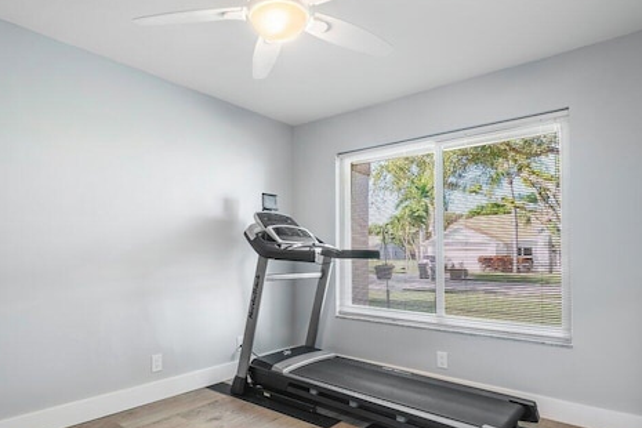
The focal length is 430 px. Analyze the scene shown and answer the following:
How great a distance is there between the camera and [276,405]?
10.2 ft

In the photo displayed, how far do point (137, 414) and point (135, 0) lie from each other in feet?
8.60

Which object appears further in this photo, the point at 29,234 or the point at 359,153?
the point at 359,153

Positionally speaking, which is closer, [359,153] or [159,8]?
[159,8]

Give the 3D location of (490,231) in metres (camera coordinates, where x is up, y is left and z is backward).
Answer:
(-0.14, -1.30, -3.42)

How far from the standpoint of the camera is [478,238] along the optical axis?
11.4 ft

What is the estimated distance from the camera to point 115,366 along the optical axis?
9.67 ft

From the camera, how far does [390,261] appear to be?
4.01 meters

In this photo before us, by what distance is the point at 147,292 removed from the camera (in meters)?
3.18

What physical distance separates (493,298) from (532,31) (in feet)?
6.11

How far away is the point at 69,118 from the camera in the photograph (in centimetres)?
283

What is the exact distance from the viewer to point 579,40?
292 centimetres

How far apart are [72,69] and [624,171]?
361 centimetres

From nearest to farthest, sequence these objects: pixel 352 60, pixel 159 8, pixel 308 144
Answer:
pixel 159 8, pixel 352 60, pixel 308 144

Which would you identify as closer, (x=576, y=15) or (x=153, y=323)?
(x=576, y=15)

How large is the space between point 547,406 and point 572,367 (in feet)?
1.03

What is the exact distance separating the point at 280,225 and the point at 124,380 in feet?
5.30

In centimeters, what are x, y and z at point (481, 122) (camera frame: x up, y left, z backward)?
(70, -122, -343)

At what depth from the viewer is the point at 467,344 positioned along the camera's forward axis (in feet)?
11.0

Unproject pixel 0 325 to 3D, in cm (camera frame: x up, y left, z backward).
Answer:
(-65, 187, -241)

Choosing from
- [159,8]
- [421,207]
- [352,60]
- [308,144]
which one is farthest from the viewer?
[308,144]

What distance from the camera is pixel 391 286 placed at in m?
3.98

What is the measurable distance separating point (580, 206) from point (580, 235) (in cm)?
19
